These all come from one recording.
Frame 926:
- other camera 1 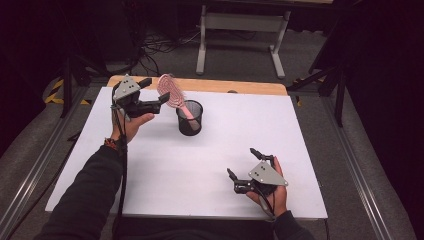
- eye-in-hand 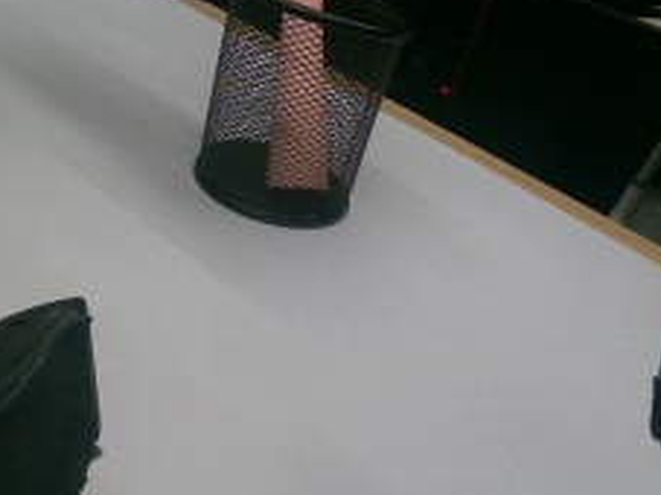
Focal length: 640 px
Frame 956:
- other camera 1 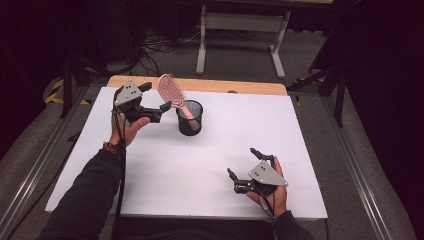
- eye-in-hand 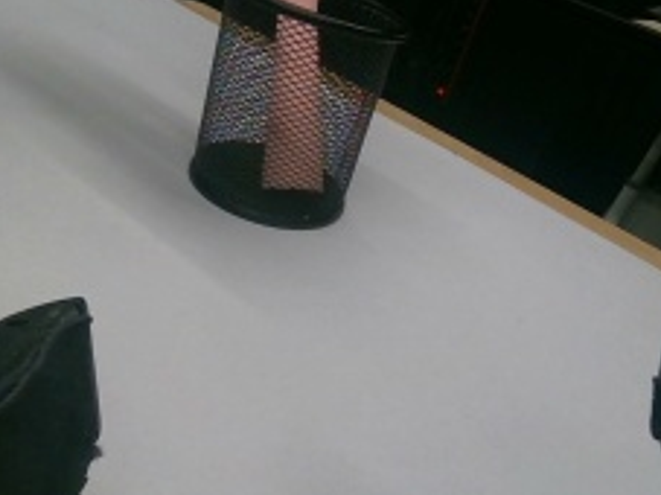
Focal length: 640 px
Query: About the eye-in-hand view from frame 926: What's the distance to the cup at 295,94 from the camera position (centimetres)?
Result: 27.6
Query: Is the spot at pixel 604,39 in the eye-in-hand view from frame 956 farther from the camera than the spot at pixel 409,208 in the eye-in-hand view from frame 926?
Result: yes
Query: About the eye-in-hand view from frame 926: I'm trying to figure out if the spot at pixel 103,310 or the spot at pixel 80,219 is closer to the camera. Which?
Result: spot at pixel 103,310
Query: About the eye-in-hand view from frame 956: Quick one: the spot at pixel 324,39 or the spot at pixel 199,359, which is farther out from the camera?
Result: spot at pixel 324,39
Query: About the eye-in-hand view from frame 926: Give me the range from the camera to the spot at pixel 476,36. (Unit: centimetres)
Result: 191.0
